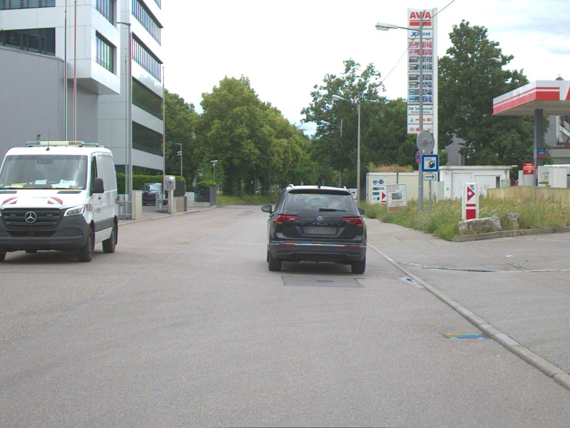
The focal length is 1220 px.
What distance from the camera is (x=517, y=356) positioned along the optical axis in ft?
39.5

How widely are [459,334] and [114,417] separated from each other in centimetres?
658

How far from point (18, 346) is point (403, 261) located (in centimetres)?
1538

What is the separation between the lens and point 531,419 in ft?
28.4

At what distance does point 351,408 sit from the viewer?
882 centimetres

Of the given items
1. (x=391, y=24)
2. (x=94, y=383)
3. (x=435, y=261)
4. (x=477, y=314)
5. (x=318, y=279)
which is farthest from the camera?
(x=391, y=24)

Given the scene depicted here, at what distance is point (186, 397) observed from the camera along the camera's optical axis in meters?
9.11

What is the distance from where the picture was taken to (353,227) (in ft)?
70.5

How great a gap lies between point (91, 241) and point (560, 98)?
3224 cm

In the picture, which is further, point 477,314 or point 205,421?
point 477,314

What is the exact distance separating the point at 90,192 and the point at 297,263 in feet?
16.3

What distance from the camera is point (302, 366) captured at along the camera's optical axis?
10.8 m

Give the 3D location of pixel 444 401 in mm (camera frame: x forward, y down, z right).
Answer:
(9269, 1415, 1209)

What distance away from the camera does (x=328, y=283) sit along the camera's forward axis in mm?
20062

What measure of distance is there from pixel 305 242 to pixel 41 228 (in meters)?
5.49

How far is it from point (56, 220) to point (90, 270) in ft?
8.05

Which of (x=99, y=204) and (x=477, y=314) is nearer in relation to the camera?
(x=477, y=314)

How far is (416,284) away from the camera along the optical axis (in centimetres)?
2018

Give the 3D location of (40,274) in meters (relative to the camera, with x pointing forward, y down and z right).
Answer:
(20.37, 0.99, -4.07)

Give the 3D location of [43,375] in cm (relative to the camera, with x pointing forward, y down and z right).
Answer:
(1000, 130, -197)

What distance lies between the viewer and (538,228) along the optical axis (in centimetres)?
3556

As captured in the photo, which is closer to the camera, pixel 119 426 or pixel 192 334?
pixel 119 426

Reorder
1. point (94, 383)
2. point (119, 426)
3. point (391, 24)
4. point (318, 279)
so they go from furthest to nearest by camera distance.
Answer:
point (391, 24)
point (318, 279)
point (94, 383)
point (119, 426)
